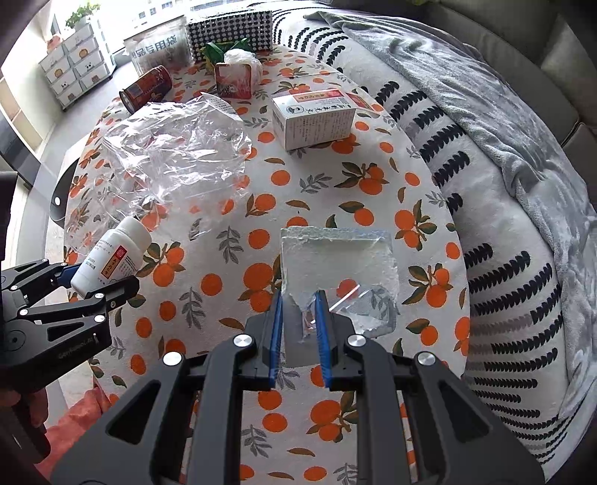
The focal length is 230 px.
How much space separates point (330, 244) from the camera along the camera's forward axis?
0.439ft

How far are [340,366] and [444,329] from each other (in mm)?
184

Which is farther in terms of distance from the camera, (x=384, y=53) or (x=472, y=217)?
(x=384, y=53)

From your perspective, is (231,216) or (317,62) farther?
(317,62)

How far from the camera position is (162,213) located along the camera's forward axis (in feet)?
0.726

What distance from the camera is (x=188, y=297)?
190 mm

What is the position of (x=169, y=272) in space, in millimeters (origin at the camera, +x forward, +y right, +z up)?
(197, -125, -32)

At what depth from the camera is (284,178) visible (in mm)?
242

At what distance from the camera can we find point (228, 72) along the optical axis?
0.867ft

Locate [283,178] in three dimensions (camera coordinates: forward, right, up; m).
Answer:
(0.242, -0.016, 0.067)

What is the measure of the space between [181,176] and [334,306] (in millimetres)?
148

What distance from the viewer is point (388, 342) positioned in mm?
181

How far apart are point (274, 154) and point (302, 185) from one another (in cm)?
5.5

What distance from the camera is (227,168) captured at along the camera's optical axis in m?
0.178

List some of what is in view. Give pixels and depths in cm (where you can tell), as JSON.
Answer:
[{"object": "torn clear wrapper", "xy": [336, 257]}, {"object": "white medicine box", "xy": [313, 116], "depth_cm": 22.2}, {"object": "grey blanket", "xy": [504, 149]}, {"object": "bottle", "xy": [112, 257], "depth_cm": 13.3}, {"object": "red carton", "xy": [233, 78], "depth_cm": 27.3}]

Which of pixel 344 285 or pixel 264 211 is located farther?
pixel 264 211

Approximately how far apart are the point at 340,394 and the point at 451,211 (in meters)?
0.314

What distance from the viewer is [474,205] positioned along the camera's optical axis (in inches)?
10.75
